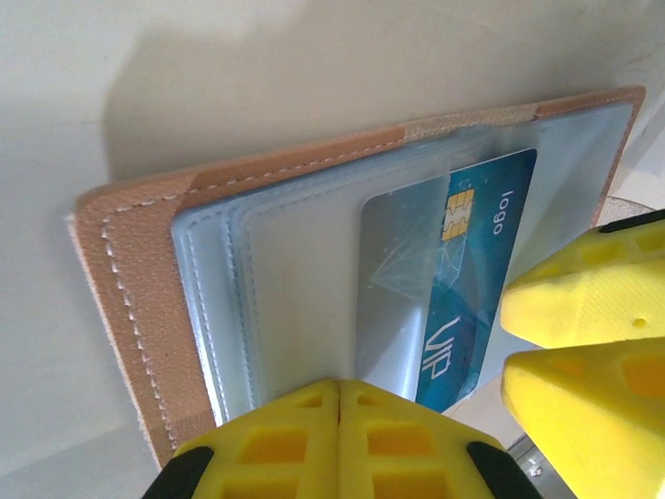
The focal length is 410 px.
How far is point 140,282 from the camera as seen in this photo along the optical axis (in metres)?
0.061

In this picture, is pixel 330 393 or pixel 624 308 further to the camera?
pixel 624 308

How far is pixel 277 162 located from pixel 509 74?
6.5 cm

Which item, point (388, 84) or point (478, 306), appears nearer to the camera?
point (388, 84)

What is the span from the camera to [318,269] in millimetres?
75

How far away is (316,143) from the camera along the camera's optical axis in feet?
0.236

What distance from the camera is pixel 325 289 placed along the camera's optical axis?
7.8 cm

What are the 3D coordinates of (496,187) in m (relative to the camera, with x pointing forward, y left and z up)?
(0.097, -0.039, 0.015)

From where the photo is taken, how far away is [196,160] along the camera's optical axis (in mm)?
63

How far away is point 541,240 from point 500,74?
2.19 inches

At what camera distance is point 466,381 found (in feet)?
0.438

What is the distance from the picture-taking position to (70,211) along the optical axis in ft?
0.182

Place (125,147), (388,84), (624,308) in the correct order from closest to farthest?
(125,147) → (388,84) → (624,308)

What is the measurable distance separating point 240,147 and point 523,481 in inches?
2.49

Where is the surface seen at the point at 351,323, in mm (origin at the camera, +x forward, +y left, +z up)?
(87, -4, -16)

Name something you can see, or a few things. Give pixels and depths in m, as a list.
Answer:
- pale table [312,73]: 0.067 m
- open card holder [124,281]: 0.060 m

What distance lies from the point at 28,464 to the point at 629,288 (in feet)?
0.448

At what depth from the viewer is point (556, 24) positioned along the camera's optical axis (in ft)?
0.323
